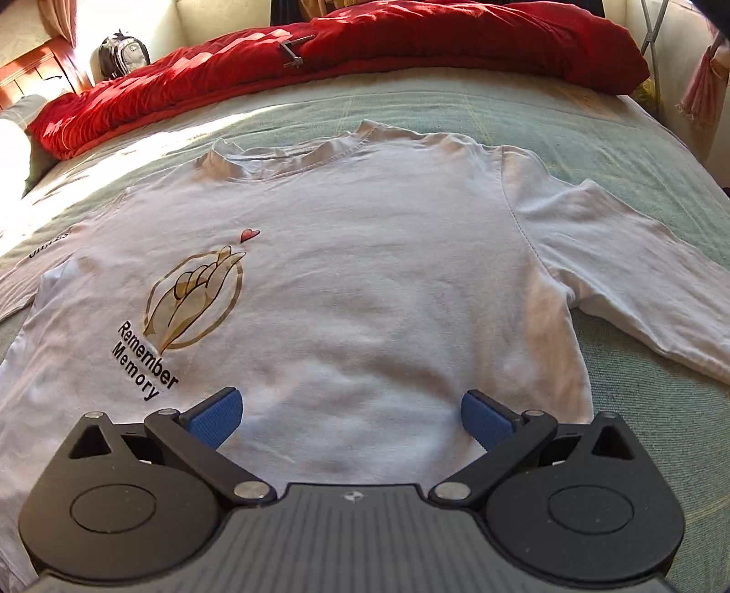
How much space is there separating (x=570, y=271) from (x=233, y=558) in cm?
19.4

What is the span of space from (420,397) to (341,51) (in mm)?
650

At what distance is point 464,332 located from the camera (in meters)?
0.159

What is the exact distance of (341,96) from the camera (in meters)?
0.432

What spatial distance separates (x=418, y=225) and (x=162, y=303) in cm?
17.8

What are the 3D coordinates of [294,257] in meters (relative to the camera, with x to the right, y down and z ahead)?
(-0.037, -0.035, 0.208)

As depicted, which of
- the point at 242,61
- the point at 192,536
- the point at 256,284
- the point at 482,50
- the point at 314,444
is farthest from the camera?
the point at 242,61

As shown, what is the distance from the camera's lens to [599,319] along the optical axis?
0.156m

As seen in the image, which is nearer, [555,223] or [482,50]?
[555,223]

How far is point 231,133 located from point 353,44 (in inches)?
12.47

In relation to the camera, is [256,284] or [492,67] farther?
[492,67]

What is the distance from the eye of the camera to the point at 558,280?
16.0 centimetres

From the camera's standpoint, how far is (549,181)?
9.06 inches

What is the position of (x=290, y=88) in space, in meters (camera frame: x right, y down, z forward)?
(-0.117, -0.417, 0.522)

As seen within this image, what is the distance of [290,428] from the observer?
0.145m

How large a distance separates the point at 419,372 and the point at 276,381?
2.68 inches

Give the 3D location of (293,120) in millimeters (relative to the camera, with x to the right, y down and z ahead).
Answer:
(-80, -257, 395)

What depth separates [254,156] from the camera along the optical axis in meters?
0.334

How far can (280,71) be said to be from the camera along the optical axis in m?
0.544

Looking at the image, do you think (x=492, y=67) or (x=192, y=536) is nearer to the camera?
(x=192, y=536)

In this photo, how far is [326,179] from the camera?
0.866 ft

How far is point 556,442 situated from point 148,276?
26.9cm

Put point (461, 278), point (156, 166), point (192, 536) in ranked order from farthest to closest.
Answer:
point (156, 166) > point (461, 278) > point (192, 536)
